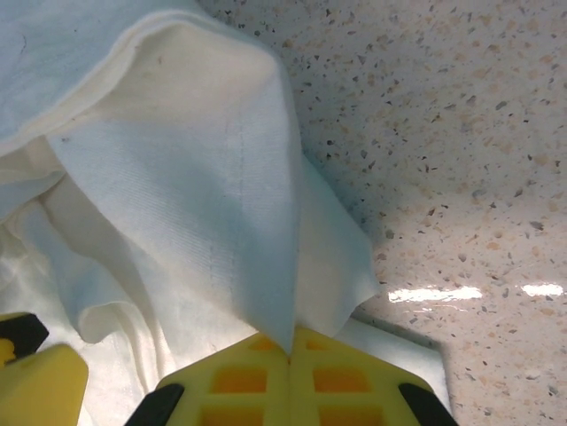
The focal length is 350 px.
Euclidean the surface at (424, 98)–the surface at (446, 256): 6.0cm
nearest pick (the surface at (236, 362), the surface at (269, 252)): the surface at (236, 362)
proximity winner the surface at (446, 256) vs the surface at (214, 238): the surface at (214, 238)
the surface at (528, 125) z distance from camera: 11.4cm
camera range to the surface at (288, 161): 9.8cm
est. distance the surface at (236, 362) to the surface at (288, 161): 5.4cm
range to the surface at (424, 98): 12.3cm
